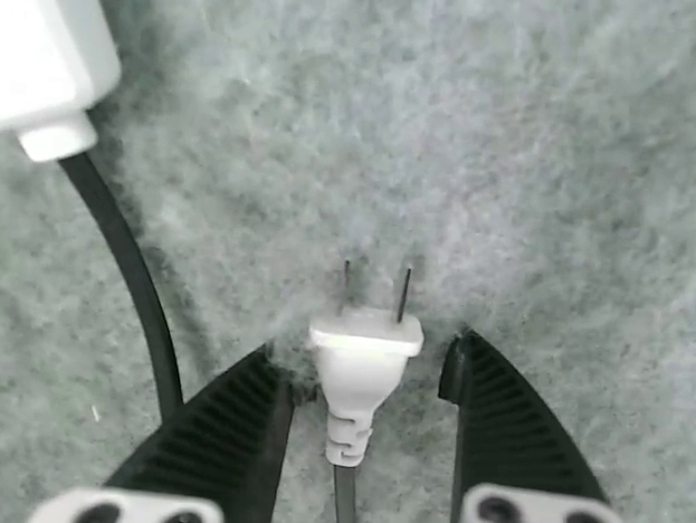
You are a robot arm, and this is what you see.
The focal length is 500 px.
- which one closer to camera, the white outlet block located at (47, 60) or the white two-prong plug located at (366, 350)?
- The white outlet block.
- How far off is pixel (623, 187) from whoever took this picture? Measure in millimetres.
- Depth: 108mm.
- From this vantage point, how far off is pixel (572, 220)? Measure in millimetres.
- Its depth is about 111mm.
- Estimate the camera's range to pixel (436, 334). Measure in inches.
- It's roughly 4.7in from the lens.
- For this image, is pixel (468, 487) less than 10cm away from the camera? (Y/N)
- Y
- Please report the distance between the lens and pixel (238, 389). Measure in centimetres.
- Estimated at 10.3cm.
